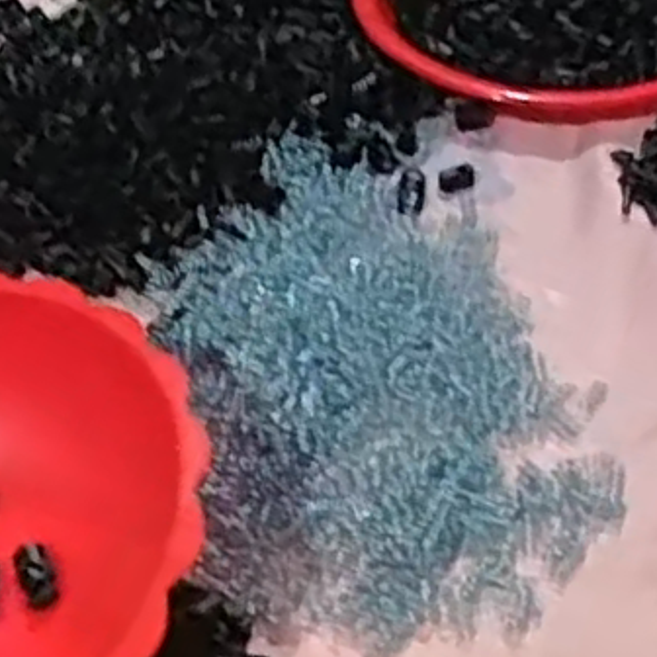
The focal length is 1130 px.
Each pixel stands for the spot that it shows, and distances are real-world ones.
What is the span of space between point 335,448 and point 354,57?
0.921 ft

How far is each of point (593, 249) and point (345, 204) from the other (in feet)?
0.44

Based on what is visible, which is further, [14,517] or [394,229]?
[394,229]

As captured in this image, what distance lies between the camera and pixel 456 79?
0.65m

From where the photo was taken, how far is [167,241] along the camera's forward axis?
591 mm

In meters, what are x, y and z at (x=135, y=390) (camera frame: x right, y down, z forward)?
(-0.080, 0.025, 0.480)

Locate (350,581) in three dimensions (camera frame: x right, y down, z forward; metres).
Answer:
(0.010, 0.101, 0.456)

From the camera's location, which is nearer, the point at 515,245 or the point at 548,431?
the point at 548,431

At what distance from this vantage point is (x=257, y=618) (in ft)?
1.48

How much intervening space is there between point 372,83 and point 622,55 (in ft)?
0.49

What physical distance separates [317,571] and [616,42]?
0.37 metres

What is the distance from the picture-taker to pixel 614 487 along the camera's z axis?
0.48m

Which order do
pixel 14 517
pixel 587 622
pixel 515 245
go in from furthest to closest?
pixel 515 245 > pixel 14 517 > pixel 587 622

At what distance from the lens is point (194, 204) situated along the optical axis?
1.967 feet

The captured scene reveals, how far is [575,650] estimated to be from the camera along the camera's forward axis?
17.09 inches

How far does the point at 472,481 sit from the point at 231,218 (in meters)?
0.20

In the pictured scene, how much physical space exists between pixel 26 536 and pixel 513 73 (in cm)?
37.3

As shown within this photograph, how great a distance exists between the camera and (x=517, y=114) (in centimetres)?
64.6

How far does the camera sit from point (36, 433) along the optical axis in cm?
49.3

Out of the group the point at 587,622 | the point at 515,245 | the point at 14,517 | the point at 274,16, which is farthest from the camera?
the point at 274,16

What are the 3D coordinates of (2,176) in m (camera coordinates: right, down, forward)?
(-0.173, -0.081, 0.613)

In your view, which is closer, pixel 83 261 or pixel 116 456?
pixel 116 456

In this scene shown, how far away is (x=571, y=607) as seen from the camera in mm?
446
